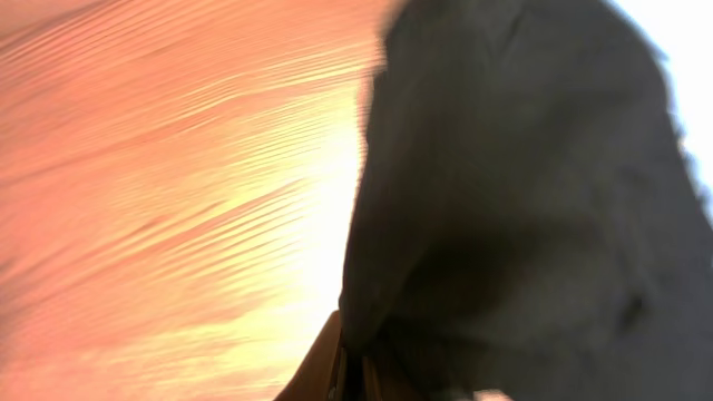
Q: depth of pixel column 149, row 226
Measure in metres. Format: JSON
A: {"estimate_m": 0.383}
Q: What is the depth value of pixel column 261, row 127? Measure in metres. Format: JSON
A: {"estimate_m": 0.371}
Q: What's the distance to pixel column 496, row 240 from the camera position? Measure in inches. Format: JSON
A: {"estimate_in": 13.2}
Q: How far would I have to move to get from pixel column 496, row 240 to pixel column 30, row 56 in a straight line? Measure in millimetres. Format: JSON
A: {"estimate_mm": 545}
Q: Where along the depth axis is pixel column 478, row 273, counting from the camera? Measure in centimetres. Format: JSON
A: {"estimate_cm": 33.7}
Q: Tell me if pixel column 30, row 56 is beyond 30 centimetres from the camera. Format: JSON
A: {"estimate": true}
